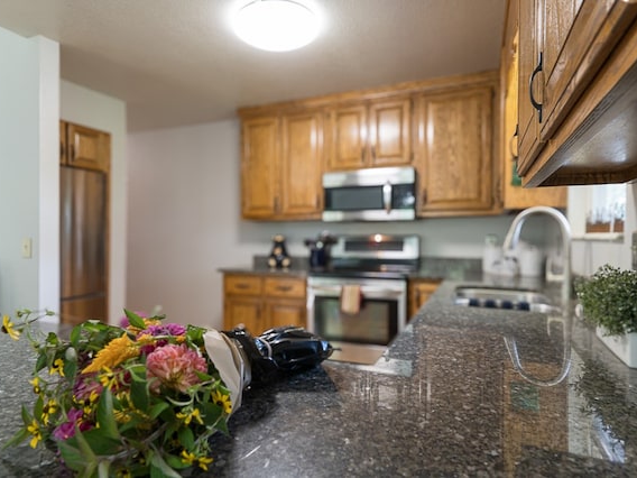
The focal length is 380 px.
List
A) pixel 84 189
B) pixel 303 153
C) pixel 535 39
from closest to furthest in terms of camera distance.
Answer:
pixel 535 39, pixel 84 189, pixel 303 153

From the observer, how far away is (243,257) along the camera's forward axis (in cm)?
376

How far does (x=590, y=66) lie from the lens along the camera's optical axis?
18.9 inches

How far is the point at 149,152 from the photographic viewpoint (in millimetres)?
4089

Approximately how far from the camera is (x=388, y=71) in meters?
2.61

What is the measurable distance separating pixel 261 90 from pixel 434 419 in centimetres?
280

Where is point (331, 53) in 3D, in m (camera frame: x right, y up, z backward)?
(0.08, 1.13, -2.31)

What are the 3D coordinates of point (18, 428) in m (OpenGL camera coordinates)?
(-0.44, -0.27, -0.54)

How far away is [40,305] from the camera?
6.72 ft

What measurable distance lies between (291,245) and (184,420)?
3.20 meters

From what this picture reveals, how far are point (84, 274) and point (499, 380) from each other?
2.78 m

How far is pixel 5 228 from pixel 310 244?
206 centimetres

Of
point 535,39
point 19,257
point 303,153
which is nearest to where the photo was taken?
point 535,39

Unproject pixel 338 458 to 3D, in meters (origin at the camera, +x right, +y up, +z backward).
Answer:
(0.02, -0.27, -0.48)

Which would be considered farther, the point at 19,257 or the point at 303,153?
the point at 303,153

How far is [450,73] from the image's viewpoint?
8.81ft

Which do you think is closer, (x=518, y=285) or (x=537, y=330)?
(x=537, y=330)

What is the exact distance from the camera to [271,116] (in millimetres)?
3264

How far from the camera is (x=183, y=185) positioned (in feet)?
13.0

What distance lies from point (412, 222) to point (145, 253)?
2869 mm

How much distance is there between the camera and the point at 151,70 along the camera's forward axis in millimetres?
2496

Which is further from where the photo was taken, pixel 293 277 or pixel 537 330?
pixel 293 277

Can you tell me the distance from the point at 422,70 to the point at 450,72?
214mm
